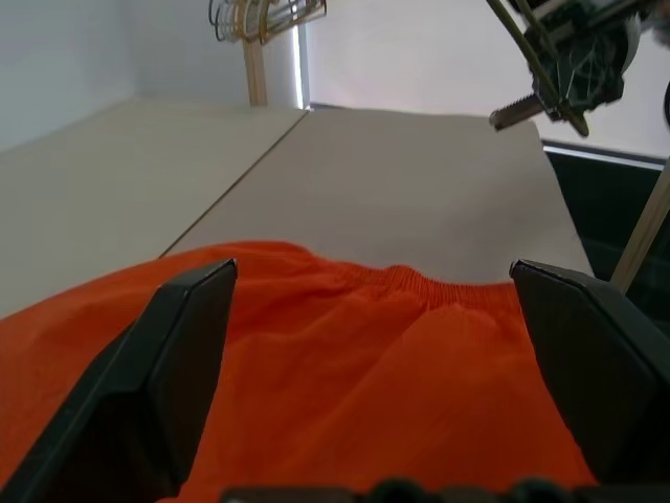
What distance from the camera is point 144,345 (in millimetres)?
64

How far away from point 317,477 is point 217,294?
14.2 centimetres

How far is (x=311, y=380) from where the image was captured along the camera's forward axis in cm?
23.5

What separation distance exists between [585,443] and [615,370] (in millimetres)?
18

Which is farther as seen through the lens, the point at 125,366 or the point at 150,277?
the point at 150,277

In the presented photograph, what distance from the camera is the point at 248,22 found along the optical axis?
62.3 centimetres

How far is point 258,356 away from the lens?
0.787 ft

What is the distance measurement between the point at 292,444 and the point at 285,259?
142 mm

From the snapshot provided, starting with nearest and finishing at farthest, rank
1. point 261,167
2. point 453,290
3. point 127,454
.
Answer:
point 127,454 → point 453,290 → point 261,167

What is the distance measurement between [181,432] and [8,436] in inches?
7.09

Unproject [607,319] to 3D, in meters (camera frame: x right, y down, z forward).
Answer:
(0.047, 0.012, 0.070)

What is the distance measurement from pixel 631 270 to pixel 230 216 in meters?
0.839

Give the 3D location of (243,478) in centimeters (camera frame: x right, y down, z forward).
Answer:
(-4.2, 10.5, 18.8)

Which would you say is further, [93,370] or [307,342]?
[307,342]

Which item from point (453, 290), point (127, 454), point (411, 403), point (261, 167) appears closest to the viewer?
point (127, 454)

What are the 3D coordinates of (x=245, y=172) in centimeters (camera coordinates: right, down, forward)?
(-11.8, -10.5, 54.4)

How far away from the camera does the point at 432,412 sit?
8.51 inches

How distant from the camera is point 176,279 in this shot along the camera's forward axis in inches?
3.28

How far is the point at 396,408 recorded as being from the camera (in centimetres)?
21.8

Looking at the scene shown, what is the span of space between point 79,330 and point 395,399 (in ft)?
0.602

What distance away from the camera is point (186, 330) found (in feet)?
0.232

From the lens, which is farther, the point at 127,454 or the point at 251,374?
the point at 251,374

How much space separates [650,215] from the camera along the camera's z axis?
2.567 ft
